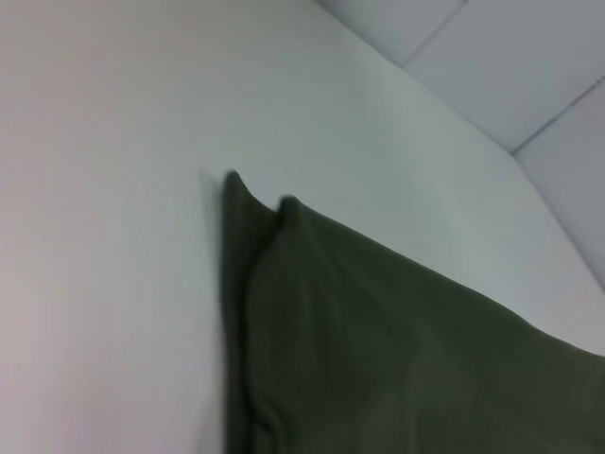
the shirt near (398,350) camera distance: 15.6 inches.
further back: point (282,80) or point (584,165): Point (584,165).
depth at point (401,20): 41.5 inches.
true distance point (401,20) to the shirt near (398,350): 32.0 inches.
